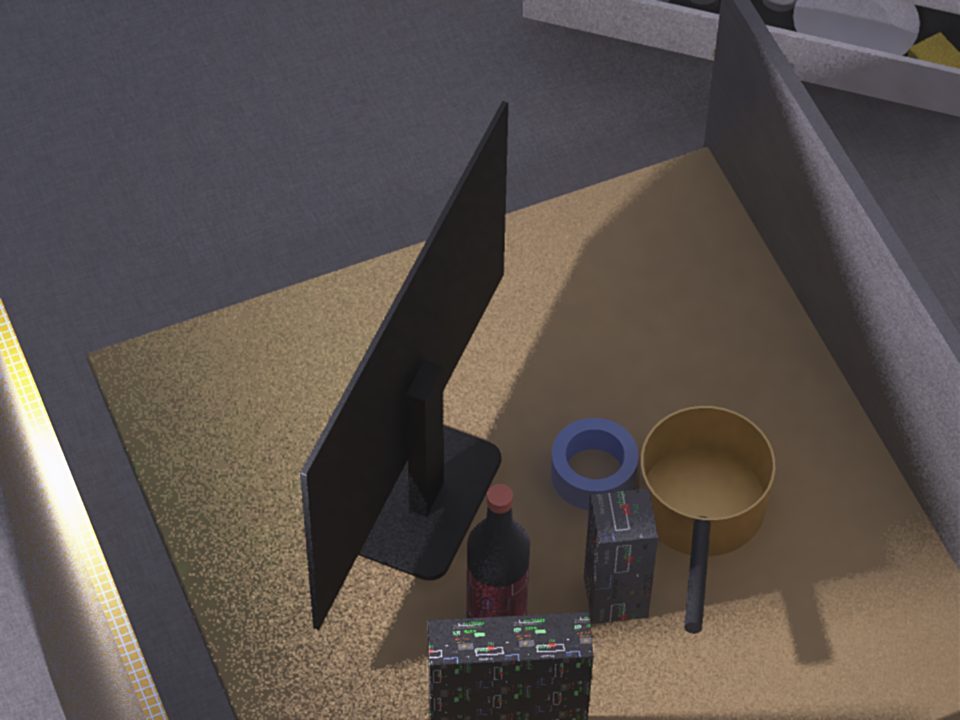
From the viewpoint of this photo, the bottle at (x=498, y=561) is 10.9 ft away.
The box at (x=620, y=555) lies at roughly 11.0 ft from the camera.
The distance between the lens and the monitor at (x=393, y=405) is 10.9 ft.
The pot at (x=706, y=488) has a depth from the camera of 11.8 ft.
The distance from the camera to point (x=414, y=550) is 11.6 ft.
